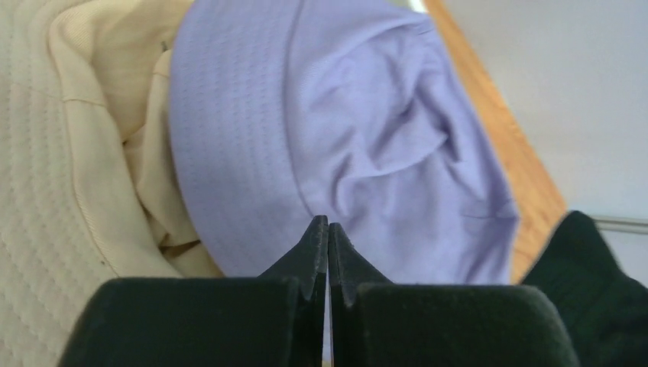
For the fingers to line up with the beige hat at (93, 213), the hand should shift 9.7 cm to the left.
